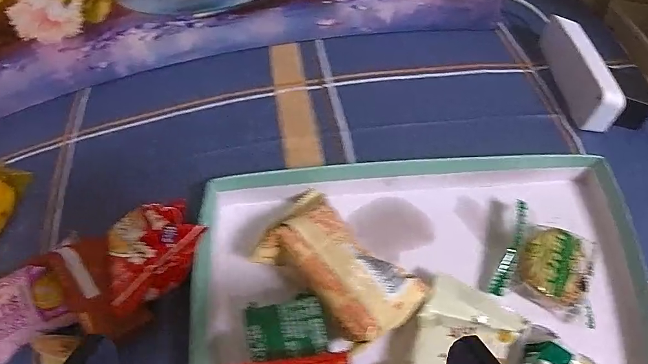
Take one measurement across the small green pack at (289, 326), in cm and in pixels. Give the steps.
Actual size ≈ 4.4 cm
Edges: (246, 335), (328, 320)
Size in pixels = √((328 − 246)² + (335 − 320)²) = 83 px
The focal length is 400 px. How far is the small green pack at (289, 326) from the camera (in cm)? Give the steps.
Depth = focal length × actual size ÷ size in pixels = 400 × 4.4 ÷ 83 = 21.2 cm
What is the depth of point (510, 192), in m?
0.251
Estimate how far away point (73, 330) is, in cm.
24.3
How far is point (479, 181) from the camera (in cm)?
25.1
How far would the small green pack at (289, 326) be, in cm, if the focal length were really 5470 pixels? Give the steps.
Depth = focal length × actual size ÷ size in pixels = 5470 × 4.4 ÷ 83 = 290.0 cm
